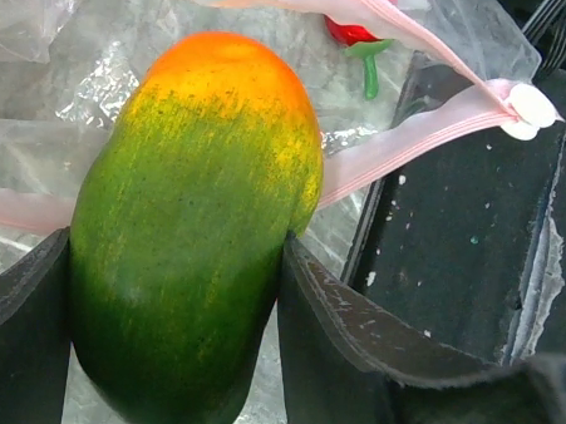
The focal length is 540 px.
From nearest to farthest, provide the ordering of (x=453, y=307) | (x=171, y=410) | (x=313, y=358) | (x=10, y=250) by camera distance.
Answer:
1. (x=313, y=358)
2. (x=171, y=410)
3. (x=10, y=250)
4. (x=453, y=307)

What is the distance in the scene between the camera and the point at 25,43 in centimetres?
18.3

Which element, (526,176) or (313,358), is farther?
(526,176)

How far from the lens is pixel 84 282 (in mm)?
119

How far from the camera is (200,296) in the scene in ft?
0.39

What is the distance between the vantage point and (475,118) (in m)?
0.18

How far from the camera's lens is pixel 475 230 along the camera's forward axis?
225 mm

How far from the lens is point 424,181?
22.2 centimetres

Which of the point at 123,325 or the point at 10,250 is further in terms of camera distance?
the point at 10,250

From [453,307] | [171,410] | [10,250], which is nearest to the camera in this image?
[171,410]

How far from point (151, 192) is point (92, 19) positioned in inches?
4.17

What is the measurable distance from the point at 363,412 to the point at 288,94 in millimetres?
93

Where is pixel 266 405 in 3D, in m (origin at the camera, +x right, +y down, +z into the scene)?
(-0.007, 0.067, 0.192)

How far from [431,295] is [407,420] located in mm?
164

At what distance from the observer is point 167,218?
0.12 meters

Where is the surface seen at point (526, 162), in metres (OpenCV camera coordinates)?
(0.098, -0.021, 0.235)

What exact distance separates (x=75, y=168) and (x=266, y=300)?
92mm

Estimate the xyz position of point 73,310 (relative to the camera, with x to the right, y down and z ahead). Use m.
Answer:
(-0.048, 0.022, 0.119)

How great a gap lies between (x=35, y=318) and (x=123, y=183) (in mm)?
38

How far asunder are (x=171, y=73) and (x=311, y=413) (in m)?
0.09

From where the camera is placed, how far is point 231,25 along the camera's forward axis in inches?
8.17

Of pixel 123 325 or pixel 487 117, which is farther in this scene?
pixel 487 117

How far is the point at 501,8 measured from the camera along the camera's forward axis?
0.755 ft
